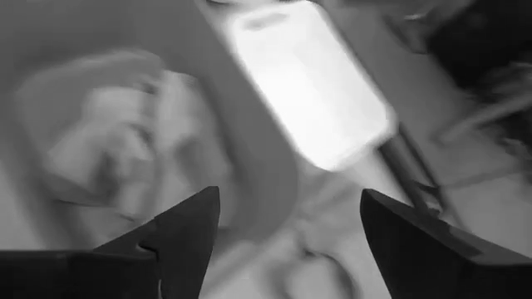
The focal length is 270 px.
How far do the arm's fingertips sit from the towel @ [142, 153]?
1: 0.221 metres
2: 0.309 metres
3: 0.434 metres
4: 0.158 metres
4

